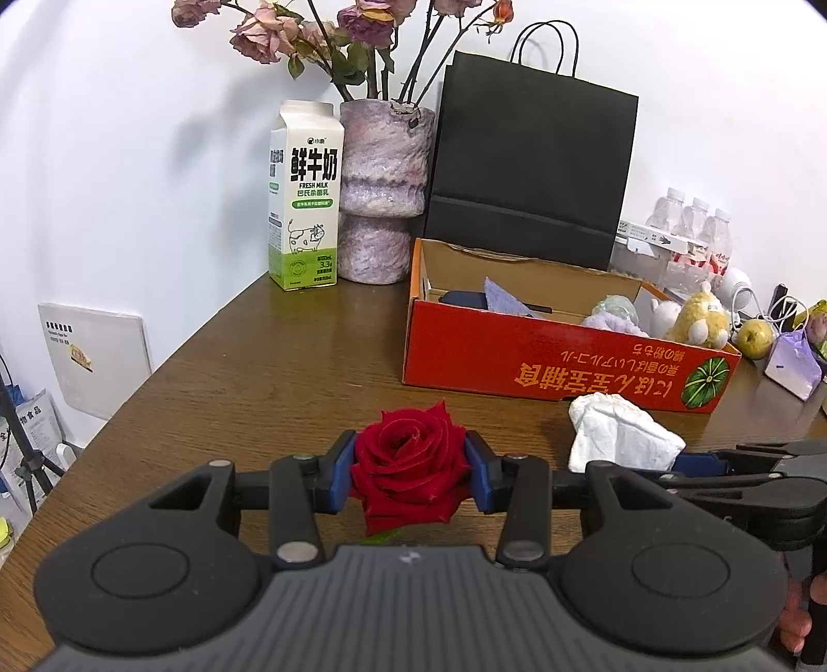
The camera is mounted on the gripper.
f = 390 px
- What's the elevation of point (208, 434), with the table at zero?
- Its height is 0.0 in.
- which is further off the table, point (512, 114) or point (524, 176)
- It's point (512, 114).
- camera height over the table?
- The camera is at 6.5 in.
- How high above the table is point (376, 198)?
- Its height is 4.6 in.
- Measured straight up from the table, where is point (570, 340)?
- It's 2.3 in up.
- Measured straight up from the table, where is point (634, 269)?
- Its height is 3.1 in.
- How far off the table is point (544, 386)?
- Its height is 0.6 in.
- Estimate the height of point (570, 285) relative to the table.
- It's 1.6 in up.
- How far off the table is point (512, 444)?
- It's 0.0 in up.
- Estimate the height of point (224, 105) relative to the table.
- Its height is 10.1 in.
